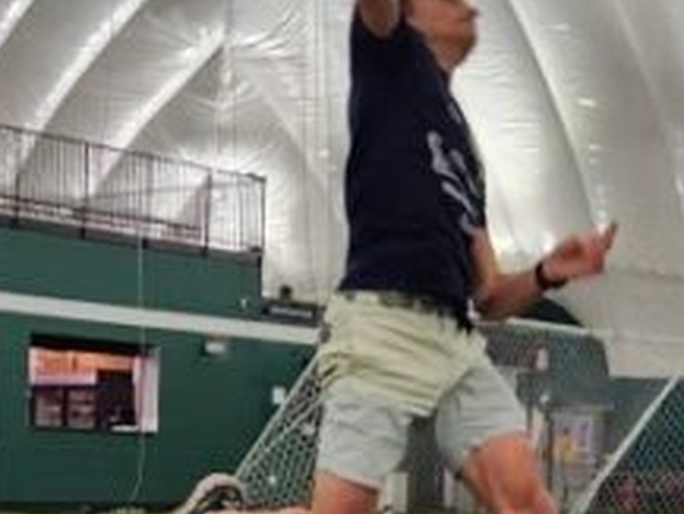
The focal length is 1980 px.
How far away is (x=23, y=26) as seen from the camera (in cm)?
3496

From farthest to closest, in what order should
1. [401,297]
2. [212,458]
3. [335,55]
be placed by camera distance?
[212,458] > [335,55] > [401,297]

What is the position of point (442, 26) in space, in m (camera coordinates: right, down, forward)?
(0.25, -0.56, 4.80)

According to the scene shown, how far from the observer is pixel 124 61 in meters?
37.0

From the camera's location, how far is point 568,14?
98.0 feet

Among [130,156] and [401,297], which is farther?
[130,156]

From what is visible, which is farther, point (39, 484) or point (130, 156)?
point (130, 156)

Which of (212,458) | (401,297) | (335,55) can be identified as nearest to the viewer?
(401,297)

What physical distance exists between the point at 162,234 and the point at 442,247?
29.9m

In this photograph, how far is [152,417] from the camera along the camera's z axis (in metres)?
31.2

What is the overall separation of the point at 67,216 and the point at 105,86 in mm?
5720

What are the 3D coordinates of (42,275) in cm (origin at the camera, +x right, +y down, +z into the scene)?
(-443, 28, 2955)

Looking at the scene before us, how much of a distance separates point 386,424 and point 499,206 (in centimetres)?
3031

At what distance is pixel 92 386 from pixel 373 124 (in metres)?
27.5

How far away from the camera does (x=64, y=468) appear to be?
3008 cm

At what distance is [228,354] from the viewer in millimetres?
32639

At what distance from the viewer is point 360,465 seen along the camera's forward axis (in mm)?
4563

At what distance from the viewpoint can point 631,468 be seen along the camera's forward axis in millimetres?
25713

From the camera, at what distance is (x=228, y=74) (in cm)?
2605

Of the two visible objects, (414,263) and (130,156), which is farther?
(130,156)

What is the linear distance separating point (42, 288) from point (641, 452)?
9398 mm

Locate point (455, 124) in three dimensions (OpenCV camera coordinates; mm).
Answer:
(273, -318, 4749)

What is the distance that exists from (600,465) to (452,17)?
21076 millimetres
